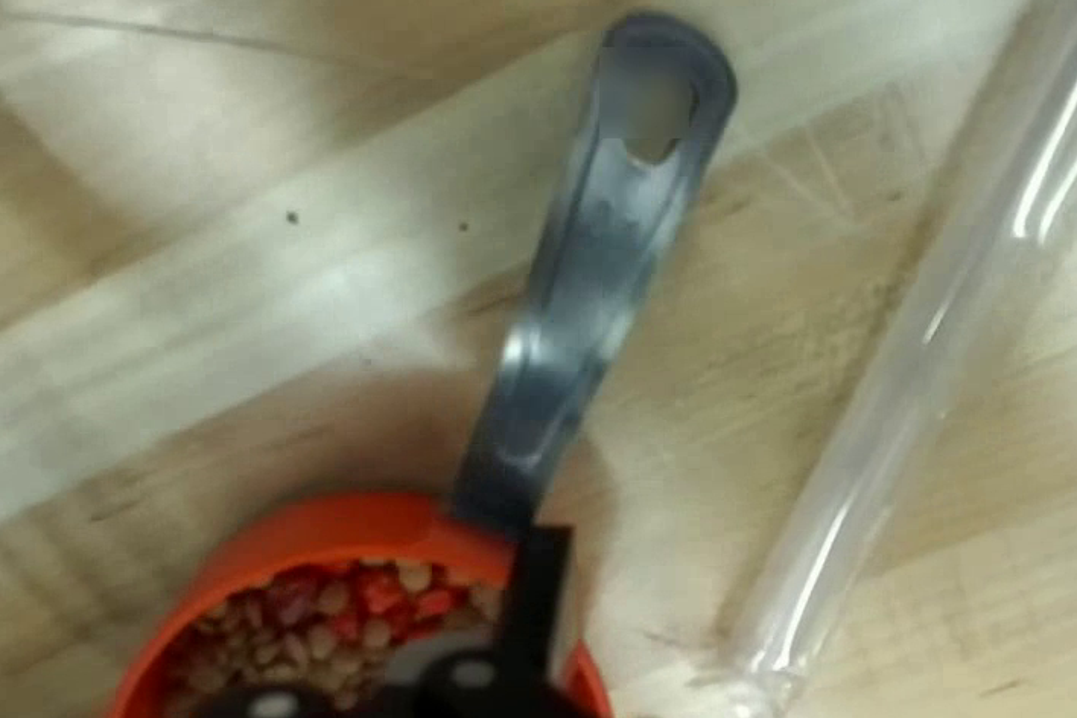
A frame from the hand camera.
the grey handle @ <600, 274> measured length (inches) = 3.3
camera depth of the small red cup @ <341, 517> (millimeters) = 177
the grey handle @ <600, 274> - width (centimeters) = 1.8
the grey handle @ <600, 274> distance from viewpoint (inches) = 6.6
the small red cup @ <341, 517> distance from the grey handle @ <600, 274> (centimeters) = 5.7
